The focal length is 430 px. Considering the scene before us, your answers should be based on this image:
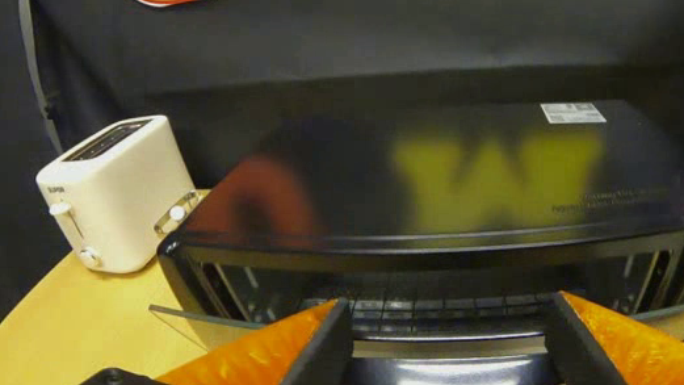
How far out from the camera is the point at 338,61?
54.1cm

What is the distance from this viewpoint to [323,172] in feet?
0.820

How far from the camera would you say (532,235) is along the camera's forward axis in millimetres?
158

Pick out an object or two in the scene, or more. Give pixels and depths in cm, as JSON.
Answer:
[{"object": "oven", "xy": [460, 209], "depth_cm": 18.7}]

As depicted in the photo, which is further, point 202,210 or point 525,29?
point 525,29

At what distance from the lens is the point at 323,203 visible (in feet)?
0.707

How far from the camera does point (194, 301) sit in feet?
0.745

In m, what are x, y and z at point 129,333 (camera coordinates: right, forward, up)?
(-0.239, 0.387, -0.174)

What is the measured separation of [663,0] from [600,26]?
0.115m

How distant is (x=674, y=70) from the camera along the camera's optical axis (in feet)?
1.421

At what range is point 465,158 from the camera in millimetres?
235

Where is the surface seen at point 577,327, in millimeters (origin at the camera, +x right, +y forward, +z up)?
(70, 112, -52)

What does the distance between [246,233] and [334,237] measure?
0.047 meters

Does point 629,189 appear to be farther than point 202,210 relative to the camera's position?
No

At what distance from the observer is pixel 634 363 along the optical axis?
0.086 m

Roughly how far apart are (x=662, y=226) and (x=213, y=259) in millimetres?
209

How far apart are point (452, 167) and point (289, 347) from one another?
148 millimetres
